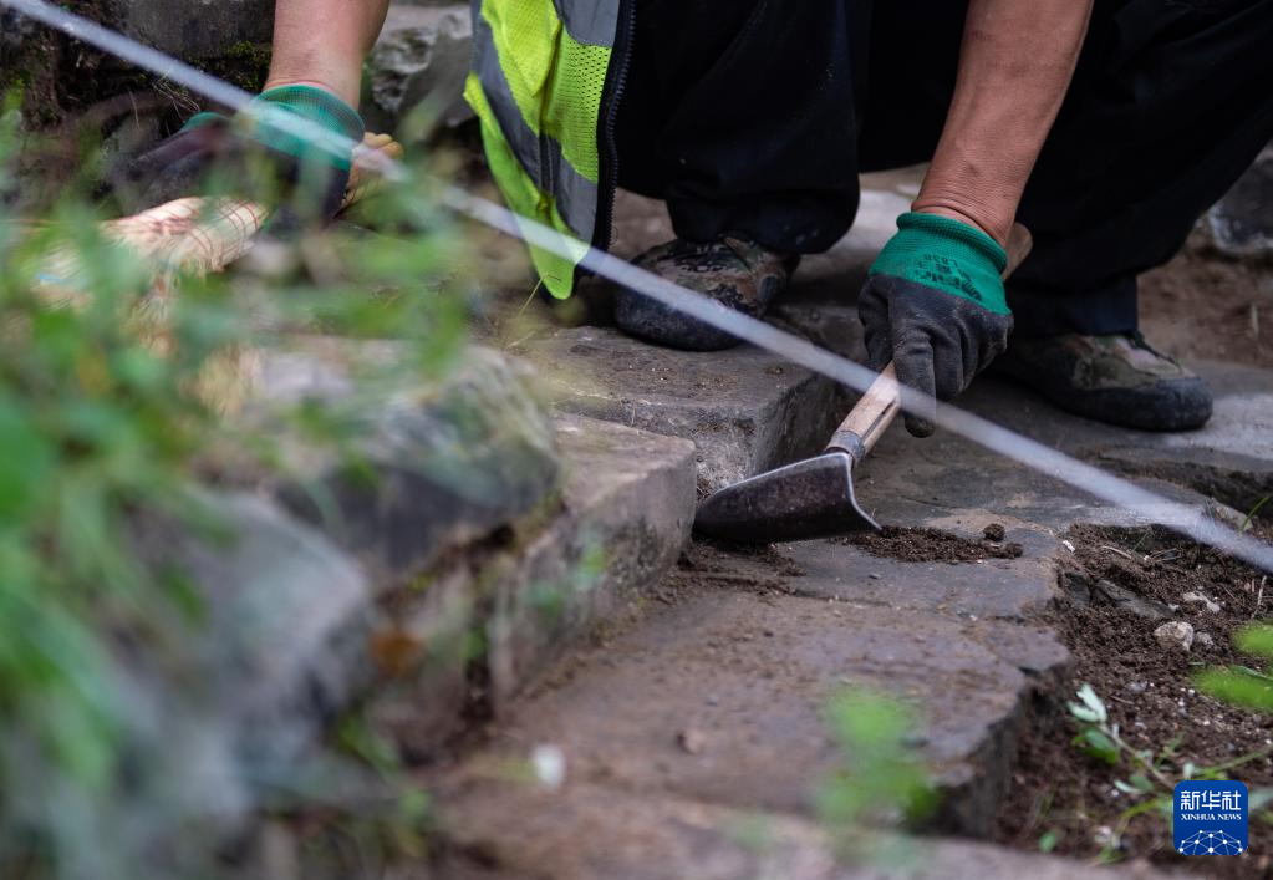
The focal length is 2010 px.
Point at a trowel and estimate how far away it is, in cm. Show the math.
Position in the image: (819, 476)
Endpoints: (734, 542), (1030, 245)
Apparent span = sqrt((1030 - 734)^2 + (542 - 245)^2) = 419 px
Actual span ≈ 41.9 cm
Depth = focal length * actual span / apparent span = 2010 * 41.9 / 419 = 201.0 cm
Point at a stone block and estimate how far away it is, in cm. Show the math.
Position in the image: (694, 398)
Endpoints: (526, 355), (831, 430)
Apparent span = sqrt((831 - 526)^2 + (430 - 355)^2) = 314 px
Actual span ≈ 35.5 cm
Depth = focal length * actual span / apparent span = 2010 * 35.5 / 314 = 227.2 cm
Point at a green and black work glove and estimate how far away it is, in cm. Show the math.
Position in the image: (258, 157)
Endpoints: (115, 179), (362, 140)
Apparent span = sqrt((362 - 115)^2 + (179 - 140)^2) = 250 px
Actual span ≈ 26.7 cm
Depth = focal length * actual span / apparent span = 2010 * 26.7 / 250 = 214.7 cm
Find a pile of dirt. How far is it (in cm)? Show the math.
Position in the image: (931, 545)
Endpoints: (840, 539), (1022, 550)
Apparent span = sqrt((1022 - 840)^2 + (550 - 539)^2) = 182 px
Actual span ≈ 19.2 cm
Depth = focal length * actual span / apparent span = 2010 * 19.2 / 182 = 212.0 cm
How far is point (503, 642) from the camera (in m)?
1.619
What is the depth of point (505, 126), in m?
2.474
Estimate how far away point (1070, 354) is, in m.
2.621
